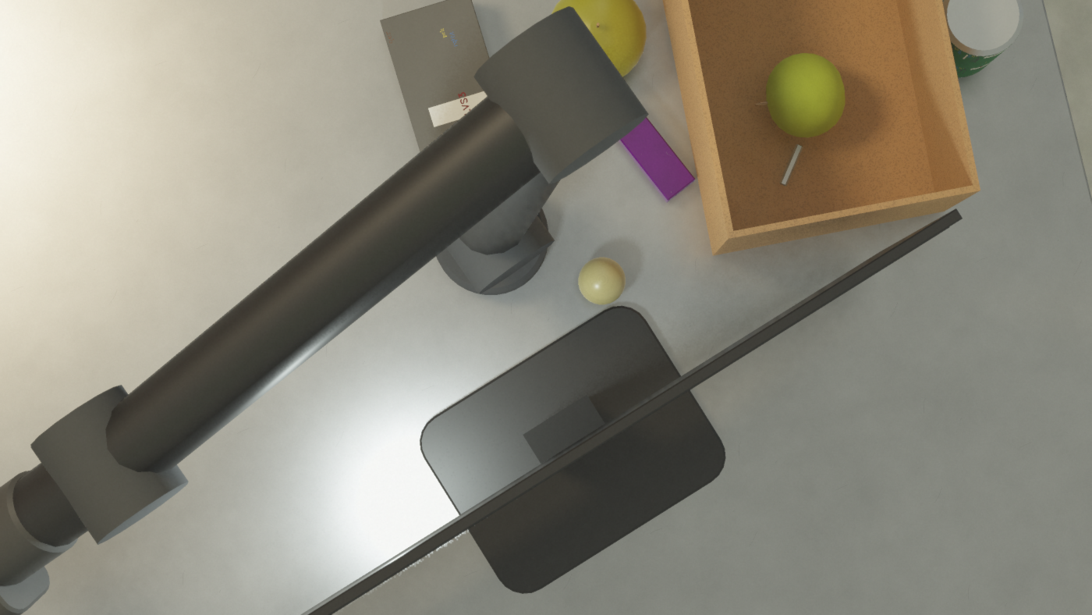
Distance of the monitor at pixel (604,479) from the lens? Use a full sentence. The monitor at pixel (604,479) appears at a camera distance of 2.02 metres.
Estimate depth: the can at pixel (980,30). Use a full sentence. The camera depth at the can at pixel (980,30) is 1.93 metres.
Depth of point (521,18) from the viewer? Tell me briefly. Point (521,18) sits 2.05 metres from the camera.
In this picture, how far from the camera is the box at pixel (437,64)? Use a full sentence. From the lens, the box at pixel (437,64) is about 2.00 metres away.
